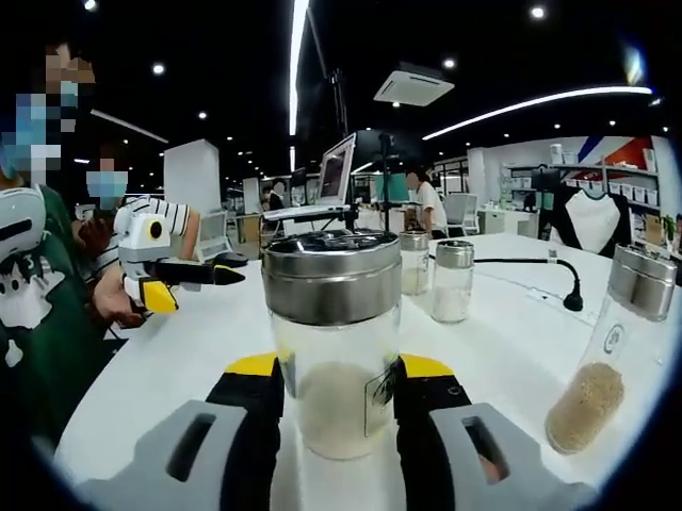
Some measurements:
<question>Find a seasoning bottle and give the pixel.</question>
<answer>333,351</answer>
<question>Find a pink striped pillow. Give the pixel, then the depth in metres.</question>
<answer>This photo doesn't show any pink striped pillow.</answer>
